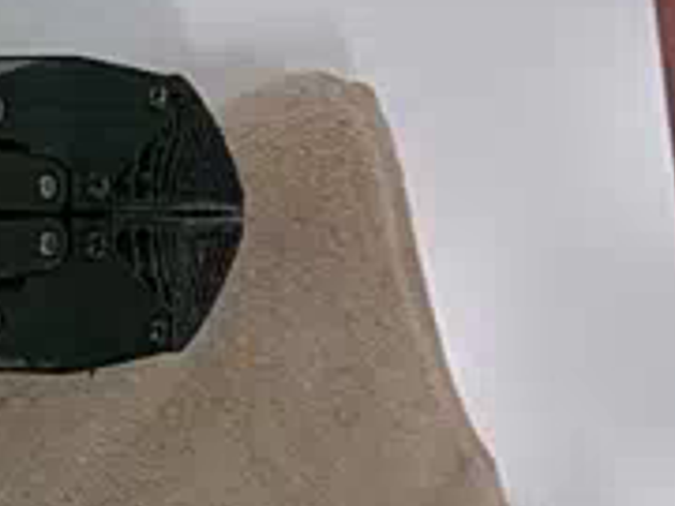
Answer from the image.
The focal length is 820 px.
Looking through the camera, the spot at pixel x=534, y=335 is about 368 mm away.
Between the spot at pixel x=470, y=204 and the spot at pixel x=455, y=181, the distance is 14 mm.
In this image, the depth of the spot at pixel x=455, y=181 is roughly 322 mm.
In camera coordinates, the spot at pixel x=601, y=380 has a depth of 408 mm.
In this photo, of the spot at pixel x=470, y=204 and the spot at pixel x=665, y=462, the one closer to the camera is the spot at pixel x=470, y=204.
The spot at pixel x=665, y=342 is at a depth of 451 mm.
